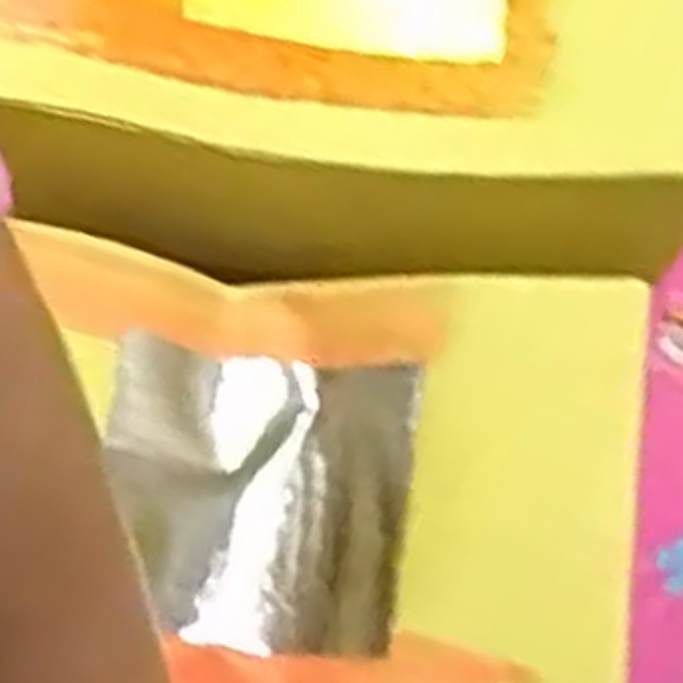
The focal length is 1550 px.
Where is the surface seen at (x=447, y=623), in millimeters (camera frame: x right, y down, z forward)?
(30, 81, 446)

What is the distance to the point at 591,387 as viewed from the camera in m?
0.469

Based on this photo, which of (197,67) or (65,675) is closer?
(65,675)

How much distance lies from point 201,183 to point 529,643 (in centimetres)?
17.3

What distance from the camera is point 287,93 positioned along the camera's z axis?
0.492m

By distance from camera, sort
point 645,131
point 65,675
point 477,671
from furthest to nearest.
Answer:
point 645,131 → point 477,671 → point 65,675

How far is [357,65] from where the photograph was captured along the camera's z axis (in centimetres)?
49.6

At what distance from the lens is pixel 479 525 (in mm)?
459

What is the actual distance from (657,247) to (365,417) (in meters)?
0.102

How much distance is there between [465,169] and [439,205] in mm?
14

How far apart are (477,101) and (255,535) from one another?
15.4 centimetres

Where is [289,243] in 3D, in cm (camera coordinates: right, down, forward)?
(-1.7, -3.2, 49.9)

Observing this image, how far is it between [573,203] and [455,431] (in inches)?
3.11

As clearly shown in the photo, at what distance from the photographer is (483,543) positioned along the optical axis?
0.457m

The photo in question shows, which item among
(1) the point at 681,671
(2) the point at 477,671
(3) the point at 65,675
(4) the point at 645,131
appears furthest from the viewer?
(1) the point at 681,671

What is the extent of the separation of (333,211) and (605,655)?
0.159m

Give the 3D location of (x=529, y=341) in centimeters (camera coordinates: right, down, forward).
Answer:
(5.7, 0.0, 47.8)

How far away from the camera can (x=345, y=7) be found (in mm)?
504

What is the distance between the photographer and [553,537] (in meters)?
0.454

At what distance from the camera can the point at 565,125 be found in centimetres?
48.9

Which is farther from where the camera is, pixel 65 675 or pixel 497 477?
pixel 497 477

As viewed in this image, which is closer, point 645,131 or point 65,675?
point 65,675

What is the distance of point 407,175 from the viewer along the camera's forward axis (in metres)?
0.488
